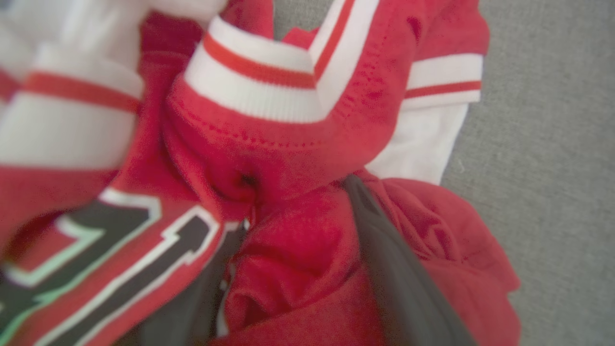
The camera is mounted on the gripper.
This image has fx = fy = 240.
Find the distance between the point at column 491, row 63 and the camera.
108 millimeters
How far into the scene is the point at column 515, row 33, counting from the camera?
108 millimeters
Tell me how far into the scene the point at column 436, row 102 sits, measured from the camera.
94 millimeters
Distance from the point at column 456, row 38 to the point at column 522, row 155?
63 millimeters
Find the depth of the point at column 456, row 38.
89 millimeters
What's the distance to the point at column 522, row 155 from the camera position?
104 millimeters
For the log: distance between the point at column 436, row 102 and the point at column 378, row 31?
38 millimeters
